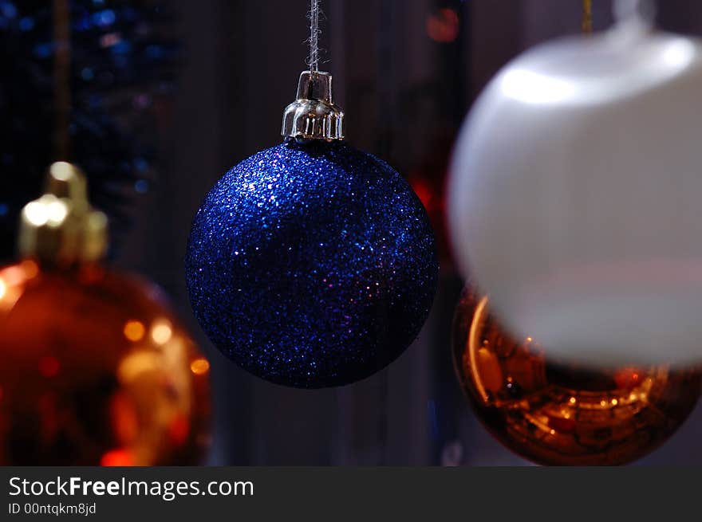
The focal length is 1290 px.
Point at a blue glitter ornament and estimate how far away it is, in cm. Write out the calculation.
Location: (313, 257)
Edges: (310, 386), (315, 72)
Size in pixels = sqrt((315 - 310)**2 + (386 - 72)**2) = 314 px
True size ~ 7.2 cm
Distance = focal length * true size / size in pixels = 1290 * 7.2 / 314 = 29.6 cm
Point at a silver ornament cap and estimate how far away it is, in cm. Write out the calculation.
Location: (313, 110)
Edges: (313, 139), (315, 71)
Size in pixels = sqrt((315 - 313)**2 + (139 - 71)**2) = 68 px
True size ~ 1.7 cm
Distance = focal length * true size / size in pixels = 1290 * 1.7 / 68 = 32.2 cm
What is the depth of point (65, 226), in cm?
39.2
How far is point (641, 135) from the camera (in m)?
0.280
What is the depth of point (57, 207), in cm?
39.4
